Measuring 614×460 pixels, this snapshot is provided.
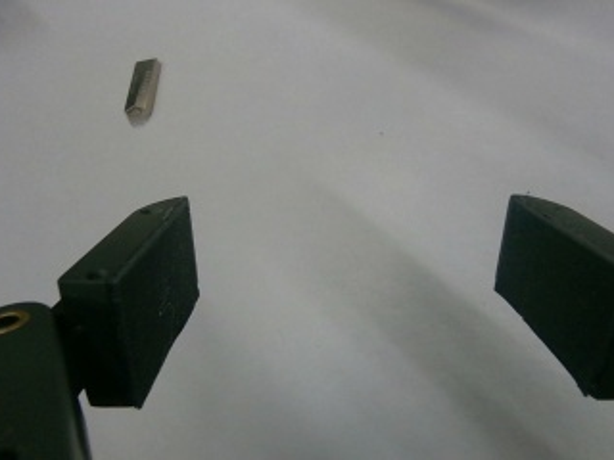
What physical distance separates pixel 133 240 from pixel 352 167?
0.103m

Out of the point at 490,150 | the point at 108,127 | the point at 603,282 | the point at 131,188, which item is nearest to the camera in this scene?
the point at 603,282

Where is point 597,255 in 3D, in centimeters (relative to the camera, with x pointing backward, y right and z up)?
(-7.1, 5.1, -0.5)

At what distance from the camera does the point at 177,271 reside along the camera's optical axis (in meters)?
0.091

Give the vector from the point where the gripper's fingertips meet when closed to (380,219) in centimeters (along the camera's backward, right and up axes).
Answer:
(-4.0, 1.5, 1.0)

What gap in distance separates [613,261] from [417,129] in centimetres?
10.7

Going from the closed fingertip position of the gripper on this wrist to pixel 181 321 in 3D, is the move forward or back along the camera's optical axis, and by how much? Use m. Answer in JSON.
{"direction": "back", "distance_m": 0.018}

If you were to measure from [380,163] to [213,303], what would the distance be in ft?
0.271

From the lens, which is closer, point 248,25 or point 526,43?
point 526,43

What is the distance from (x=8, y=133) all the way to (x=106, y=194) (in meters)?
0.086

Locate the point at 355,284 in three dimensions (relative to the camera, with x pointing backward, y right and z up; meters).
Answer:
(-0.144, 0.017, -0.019)

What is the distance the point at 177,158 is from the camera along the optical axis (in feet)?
0.623

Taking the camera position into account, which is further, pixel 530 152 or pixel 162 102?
pixel 162 102

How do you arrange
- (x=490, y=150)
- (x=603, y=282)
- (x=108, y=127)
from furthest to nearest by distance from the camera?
(x=108, y=127) → (x=490, y=150) → (x=603, y=282)

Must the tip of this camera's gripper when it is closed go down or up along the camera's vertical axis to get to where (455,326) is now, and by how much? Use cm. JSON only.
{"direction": "down", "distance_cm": 2.4}

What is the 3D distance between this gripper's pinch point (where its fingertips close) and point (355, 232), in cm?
4.1

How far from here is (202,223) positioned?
17.1 cm

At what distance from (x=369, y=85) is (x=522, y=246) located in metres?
0.113

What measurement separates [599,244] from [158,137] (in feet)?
0.594

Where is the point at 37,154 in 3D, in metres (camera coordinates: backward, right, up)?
(-0.215, -0.137, 0.039)

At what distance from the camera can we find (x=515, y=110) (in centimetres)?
15.9

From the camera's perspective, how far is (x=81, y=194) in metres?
0.195

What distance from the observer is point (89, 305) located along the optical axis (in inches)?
2.65

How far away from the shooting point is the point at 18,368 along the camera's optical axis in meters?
0.058

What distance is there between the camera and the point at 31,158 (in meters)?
0.214

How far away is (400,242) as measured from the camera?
146 millimetres

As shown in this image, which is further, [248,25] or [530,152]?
[248,25]
